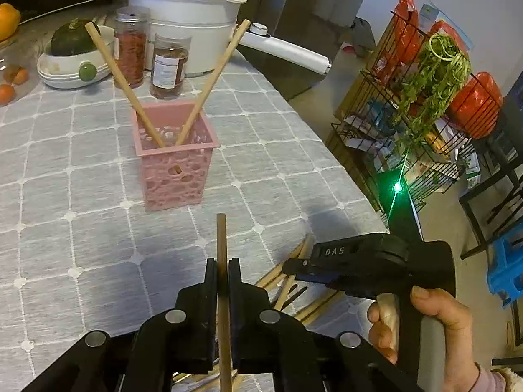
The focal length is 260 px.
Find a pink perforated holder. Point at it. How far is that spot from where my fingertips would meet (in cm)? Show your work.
Where the fingertips would meet: at (224, 270), depth ≈ 13.1 cm
Pink perforated holder: at (167, 189), depth ≈ 27.0 cm
Forward = object depth - fingertip depth = 27.0 - 13.1 = 13.9 cm
Right of the fingertips ≈ -6.0 cm
Down from the fingertips ≈ -5.0 cm
Straight-line distance = sqrt(forward^2 + right^2 + down^2) = sqrt(13.9^2 + (-6.0)^2 + (-5.0)^2) = 15.9 cm
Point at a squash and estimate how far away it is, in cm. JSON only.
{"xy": [70, 38], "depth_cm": 32.5}
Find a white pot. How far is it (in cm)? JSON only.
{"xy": [198, 8], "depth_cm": 33.2}
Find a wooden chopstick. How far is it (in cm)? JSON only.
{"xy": [244, 25], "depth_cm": 22.3}
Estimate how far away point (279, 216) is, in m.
0.330
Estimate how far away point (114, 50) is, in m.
0.353
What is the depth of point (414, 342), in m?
0.124
